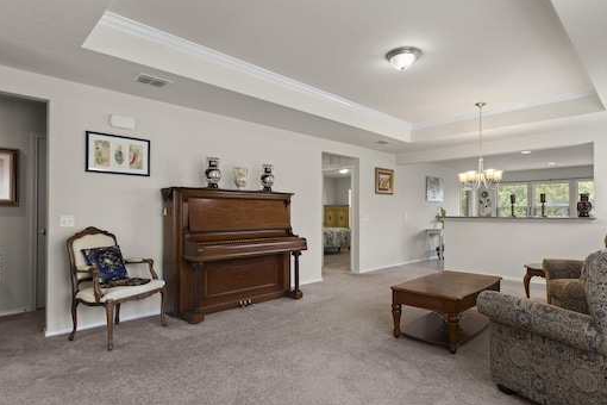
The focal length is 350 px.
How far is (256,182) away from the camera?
15.9 ft

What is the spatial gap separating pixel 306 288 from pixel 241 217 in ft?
5.13

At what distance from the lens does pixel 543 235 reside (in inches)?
204

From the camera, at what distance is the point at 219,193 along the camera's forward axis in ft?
13.3

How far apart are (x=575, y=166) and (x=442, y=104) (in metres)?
6.73

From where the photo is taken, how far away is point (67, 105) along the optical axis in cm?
344

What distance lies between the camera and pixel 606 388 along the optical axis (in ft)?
5.11

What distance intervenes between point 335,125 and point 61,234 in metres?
3.34

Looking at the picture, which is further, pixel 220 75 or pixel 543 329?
pixel 220 75

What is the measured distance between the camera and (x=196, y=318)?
3.55 meters

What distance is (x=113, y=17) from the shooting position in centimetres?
285

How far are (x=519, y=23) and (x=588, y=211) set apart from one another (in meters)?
3.62

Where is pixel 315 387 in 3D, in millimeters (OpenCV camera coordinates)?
(84, 1183, 2199)

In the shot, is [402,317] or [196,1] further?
[402,317]

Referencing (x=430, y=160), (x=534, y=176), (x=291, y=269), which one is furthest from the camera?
(x=534, y=176)

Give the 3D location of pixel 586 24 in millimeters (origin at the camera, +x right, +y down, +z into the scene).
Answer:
(1863, -1168, 2251)

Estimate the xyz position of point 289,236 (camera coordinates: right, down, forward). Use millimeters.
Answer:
(-169, 451, 4605)

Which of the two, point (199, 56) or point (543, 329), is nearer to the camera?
point (543, 329)

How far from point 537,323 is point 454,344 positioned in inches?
39.5

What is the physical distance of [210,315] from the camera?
385cm

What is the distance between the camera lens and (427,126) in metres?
5.77

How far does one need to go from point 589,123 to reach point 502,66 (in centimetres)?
215

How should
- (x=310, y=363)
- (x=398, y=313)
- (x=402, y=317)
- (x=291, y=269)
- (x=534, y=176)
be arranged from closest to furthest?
(x=310, y=363), (x=398, y=313), (x=402, y=317), (x=291, y=269), (x=534, y=176)
